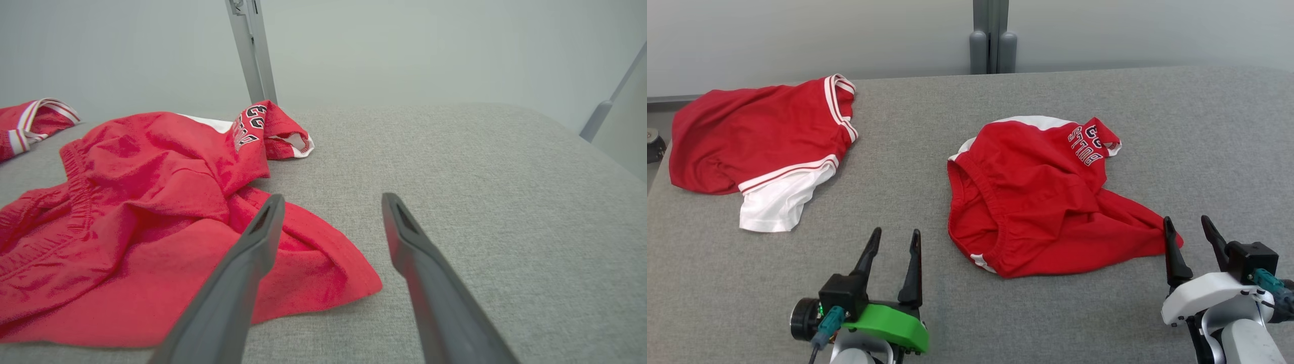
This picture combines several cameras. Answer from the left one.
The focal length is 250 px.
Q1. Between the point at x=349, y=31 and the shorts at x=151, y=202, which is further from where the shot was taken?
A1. the point at x=349, y=31

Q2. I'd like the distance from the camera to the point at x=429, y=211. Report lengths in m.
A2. It's 0.214 metres away.

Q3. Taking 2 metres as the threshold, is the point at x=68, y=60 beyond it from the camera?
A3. no

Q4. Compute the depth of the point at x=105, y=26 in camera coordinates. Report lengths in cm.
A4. It's about 58.3 centimetres away.

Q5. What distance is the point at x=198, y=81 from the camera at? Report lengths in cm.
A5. The depth is 67.0 centimetres.

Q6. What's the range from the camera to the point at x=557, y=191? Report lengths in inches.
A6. 9.1 inches.

